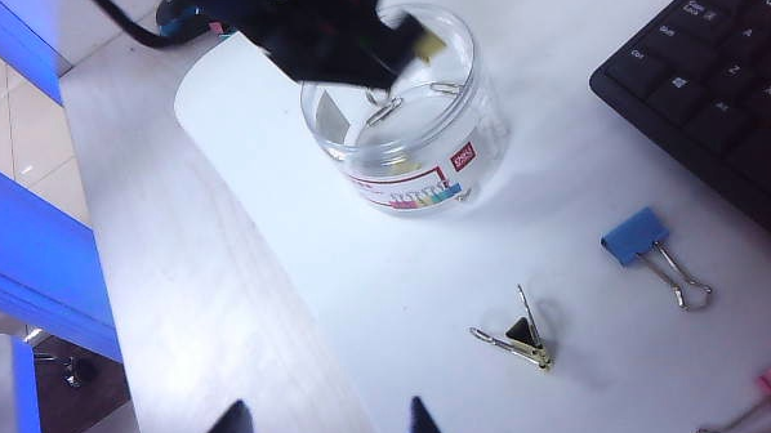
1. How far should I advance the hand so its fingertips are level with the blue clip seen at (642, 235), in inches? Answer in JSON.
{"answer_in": 6.1}
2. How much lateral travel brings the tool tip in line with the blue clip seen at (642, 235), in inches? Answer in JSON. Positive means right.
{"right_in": 4.8}
